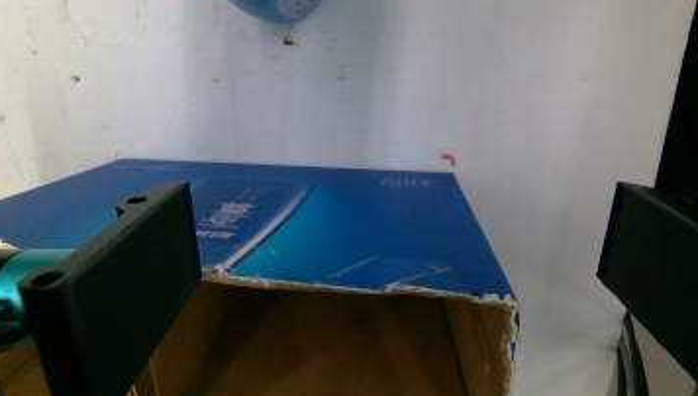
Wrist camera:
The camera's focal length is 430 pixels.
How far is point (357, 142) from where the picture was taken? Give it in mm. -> Close to 298 mm.
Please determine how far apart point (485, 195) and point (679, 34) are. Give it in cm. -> Roughly 15.7 cm in a straight line.
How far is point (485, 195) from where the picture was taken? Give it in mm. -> I'd estimate 302 mm.
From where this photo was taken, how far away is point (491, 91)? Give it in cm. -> Roughly 28.0 cm from the viewpoint.
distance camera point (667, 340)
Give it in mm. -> Estimated at 79 mm.
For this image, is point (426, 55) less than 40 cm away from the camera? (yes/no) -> Yes
